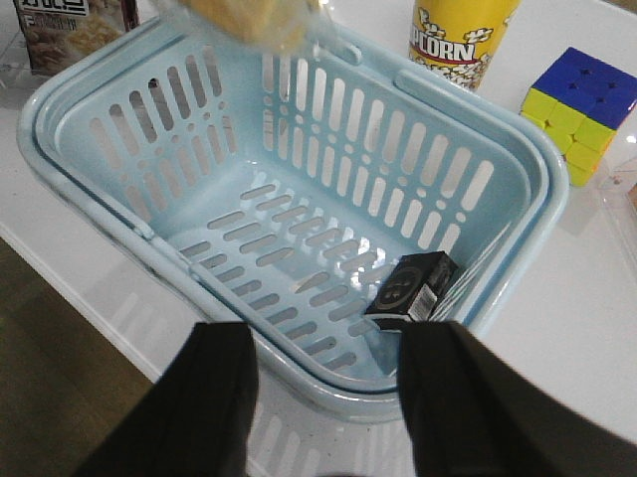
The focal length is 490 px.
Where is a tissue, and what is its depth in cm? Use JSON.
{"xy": [413, 288], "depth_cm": 39.8}
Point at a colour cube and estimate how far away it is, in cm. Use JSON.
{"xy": [582, 104], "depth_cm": 47.4}
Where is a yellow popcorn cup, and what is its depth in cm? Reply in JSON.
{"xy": [463, 30], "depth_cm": 49.0}
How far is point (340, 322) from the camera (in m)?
0.434
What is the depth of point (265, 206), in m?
0.501
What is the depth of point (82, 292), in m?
0.454
